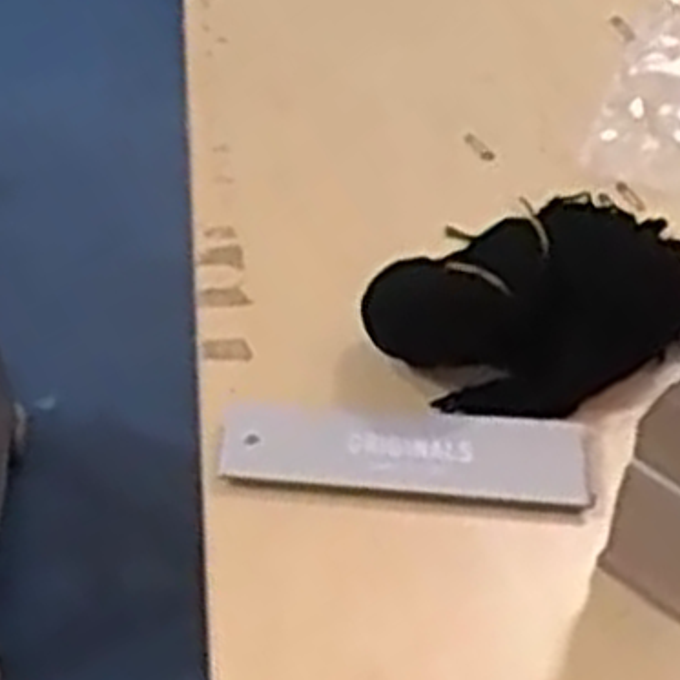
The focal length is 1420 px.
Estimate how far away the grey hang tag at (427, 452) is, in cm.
49.2
